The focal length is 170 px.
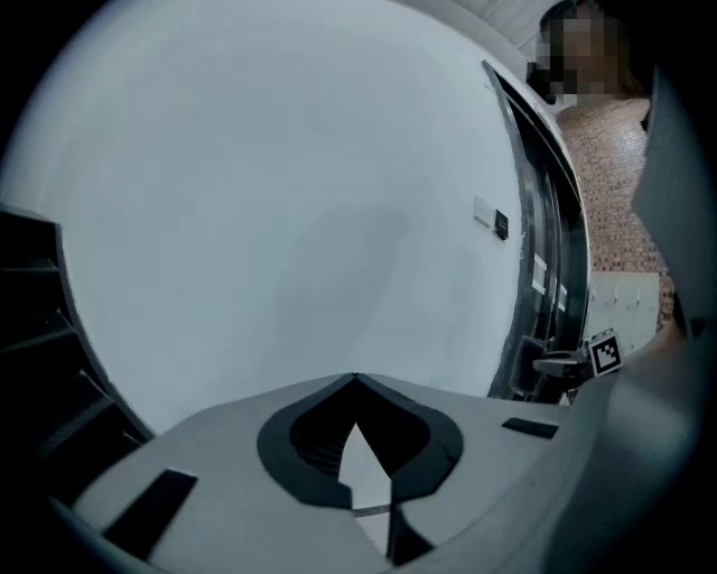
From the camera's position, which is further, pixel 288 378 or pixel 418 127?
pixel 418 127

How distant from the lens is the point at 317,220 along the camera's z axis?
0.346 meters

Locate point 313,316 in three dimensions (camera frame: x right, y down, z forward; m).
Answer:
(-0.095, 0.076, 0.342)

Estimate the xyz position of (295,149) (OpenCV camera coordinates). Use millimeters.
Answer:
(-150, -309, 327)

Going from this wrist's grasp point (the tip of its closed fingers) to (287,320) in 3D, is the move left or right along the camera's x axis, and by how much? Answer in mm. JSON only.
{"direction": "left", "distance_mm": 155}

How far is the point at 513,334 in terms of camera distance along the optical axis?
0.504 metres

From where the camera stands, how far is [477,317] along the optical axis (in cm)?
46.7

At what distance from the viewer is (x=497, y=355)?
0.493 m

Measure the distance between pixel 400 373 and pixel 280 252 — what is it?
0.401 metres

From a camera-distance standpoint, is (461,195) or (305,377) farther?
(461,195)

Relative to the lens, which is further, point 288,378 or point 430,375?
point 430,375

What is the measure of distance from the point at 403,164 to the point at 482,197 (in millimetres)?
334

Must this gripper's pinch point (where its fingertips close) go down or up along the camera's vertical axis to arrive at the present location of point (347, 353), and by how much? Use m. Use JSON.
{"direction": "down", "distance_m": 0.110}

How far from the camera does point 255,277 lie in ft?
1.023

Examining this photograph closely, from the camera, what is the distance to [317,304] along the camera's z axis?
0.345m

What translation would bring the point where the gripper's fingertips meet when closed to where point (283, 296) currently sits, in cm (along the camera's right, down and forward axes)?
(-16.0, -2.1, 21.7)

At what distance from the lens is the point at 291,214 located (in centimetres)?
33.1

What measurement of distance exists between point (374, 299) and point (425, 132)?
569 millimetres

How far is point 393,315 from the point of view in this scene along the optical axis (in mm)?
390

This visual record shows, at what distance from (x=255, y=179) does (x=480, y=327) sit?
29.15 inches

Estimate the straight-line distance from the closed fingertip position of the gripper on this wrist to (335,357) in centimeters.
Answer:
27.5

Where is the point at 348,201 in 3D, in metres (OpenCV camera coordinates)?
(-0.022, -0.181, 0.365)

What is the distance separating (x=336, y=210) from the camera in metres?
0.357

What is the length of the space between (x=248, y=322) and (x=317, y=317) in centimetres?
14.5

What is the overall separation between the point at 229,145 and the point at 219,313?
1.293ft
